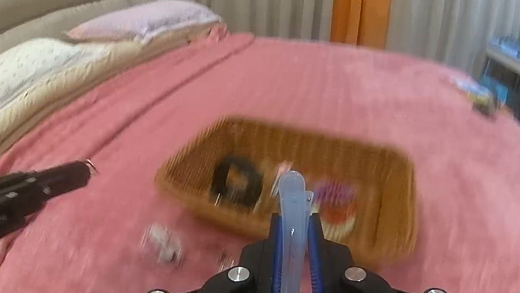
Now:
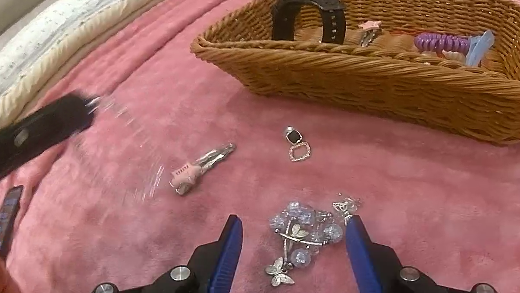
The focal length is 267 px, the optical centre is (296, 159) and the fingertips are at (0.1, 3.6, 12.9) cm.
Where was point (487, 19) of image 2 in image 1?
[375, 169]
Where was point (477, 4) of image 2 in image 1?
[370, 158]
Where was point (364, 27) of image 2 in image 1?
[280, 169]
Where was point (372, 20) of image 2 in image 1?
[287, 161]
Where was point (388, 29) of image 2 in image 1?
[299, 169]
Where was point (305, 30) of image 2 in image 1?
[235, 175]
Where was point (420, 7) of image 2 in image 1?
[325, 155]
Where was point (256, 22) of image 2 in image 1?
[201, 155]
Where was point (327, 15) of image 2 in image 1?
[249, 183]
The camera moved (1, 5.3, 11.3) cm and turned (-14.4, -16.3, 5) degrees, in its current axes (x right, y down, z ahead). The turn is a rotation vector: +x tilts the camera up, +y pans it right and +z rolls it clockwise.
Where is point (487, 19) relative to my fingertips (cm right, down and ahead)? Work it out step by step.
In image 1: (375, 169)
Lens distortion: too large to triangulate
Depth ≈ 18.6 cm
Right of the camera ≈ 19.2 cm
Down from the camera ≈ -13.9 cm
Offset = (right, down, depth) - fingertips = (19.2, -13.9, 18.6) - (0.1, 3.6, 12.9) = (19.1, -17.5, 5.7) cm
If I closed now, would that point be between the fingertips? no
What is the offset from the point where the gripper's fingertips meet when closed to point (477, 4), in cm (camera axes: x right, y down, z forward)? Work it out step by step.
In image 1: (370, 158)
Lens distortion: too large to triangulate
Depth ≈ 18.5 cm
Right of the camera ≈ 18.1 cm
Down from the camera ≈ -15.4 cm
Offset = (right, down, depth) - fingertips = (18.1, -15.4, 18.5) - (0.1, 3.6, 12.9) = (18.0, -19.0, 5.6) cm
If I closed now, would that point be between the fingertips? no
